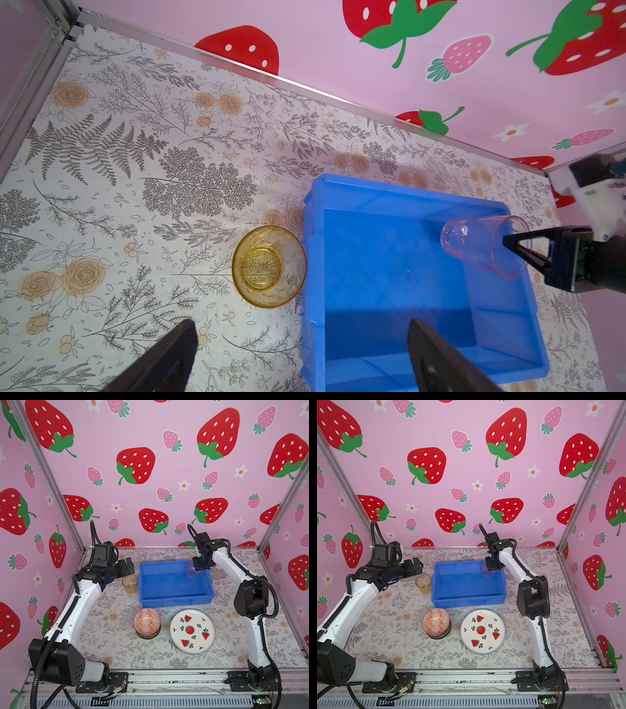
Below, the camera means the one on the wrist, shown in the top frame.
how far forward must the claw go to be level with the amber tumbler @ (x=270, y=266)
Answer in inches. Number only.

7.7

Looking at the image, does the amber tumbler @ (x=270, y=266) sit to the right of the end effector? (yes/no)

No.

